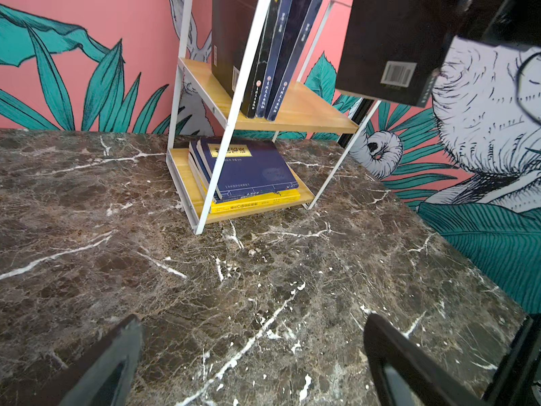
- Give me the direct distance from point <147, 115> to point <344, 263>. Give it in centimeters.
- Roughly 55.3 centimeters in a straight line.
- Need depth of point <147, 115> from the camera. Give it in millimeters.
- Roughly 527 millimeters from the viewpoint.
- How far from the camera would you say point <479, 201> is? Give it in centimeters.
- Somewhere near 70.7 centimeters.
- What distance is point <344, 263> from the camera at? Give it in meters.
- The depth is 0.492 meters.
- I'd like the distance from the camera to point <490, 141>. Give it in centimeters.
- I'd estimate 67.5 centimeters.
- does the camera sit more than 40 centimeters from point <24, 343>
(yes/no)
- no
